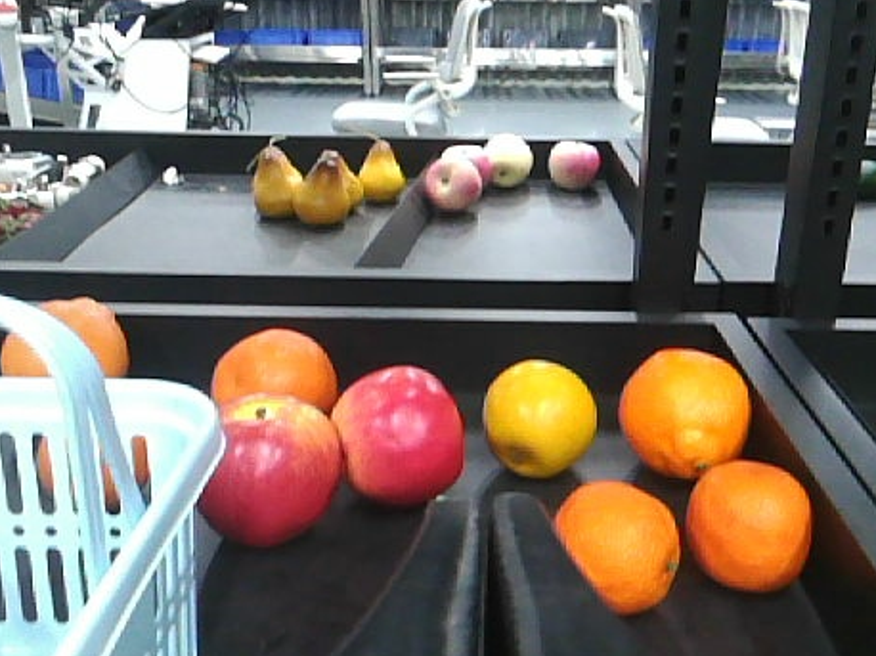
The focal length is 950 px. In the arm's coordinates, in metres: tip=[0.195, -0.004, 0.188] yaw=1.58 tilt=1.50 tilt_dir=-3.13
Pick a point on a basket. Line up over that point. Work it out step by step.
Basket: pixel (65, 396)
Spot straight below the gripper: below the picture
Error right in the picture ~ -0.139 m
Error up in the picture ~ 0.185 m
Picture right, in the arm's axes = (cos(yaw), sin(yaw)) = (cos(1.58), sin(1.58)) = (-0.009, 1.000)
Picture up, in the arm's axes = (-sin(yaw), cos(yaw)) = (-1.000, -0.009)
Move = error right * picture right + error up * picture up = -0.139 * (-0.009, 1.000) + 0.185 * (-1.000, -0.009) = (-0.184, -0.141) m
New position = tip + move = (0.195, -0.004) + (-0.184, -0.141) = (0.011, -0.145) m
Length of the move = sqrt((-0.184)**2 + (-0.141)**2) = 0.232 m
Lined up already (within 0.02 m)? 0.232 >= 0.02, so no
